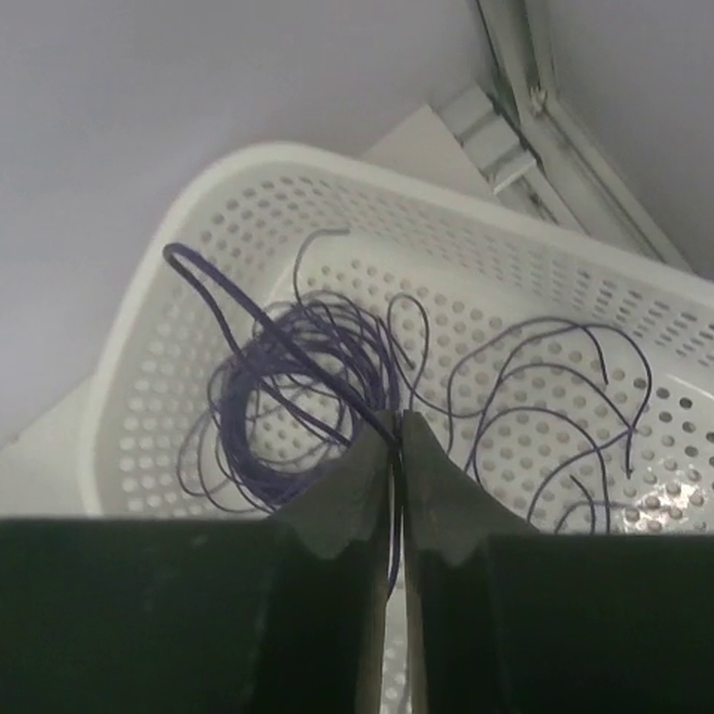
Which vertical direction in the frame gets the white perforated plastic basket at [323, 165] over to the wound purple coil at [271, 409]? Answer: Down
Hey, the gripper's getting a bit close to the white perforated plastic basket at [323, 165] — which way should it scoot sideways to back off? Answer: Right
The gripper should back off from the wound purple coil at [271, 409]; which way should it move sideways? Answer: Right
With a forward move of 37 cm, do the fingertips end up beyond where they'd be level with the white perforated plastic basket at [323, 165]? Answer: Yes
